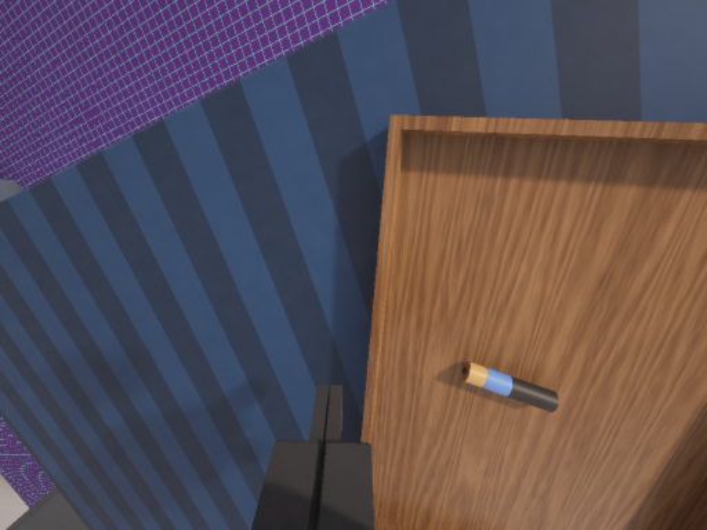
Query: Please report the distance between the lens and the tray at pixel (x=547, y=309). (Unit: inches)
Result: About 5.3 inches.
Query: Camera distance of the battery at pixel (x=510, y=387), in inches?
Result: Roughly 5.6 inches from the viewpoint.
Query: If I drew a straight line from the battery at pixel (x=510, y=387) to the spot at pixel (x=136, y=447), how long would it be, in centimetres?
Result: About 33.0 centimetres, straight-line.
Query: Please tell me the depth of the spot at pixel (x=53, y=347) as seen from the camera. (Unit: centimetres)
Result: It's about 24.6 centimetres away.
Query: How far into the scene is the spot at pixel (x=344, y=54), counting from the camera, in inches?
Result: Roughly 4.8 inches.
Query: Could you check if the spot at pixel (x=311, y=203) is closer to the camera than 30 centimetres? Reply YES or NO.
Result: YES.
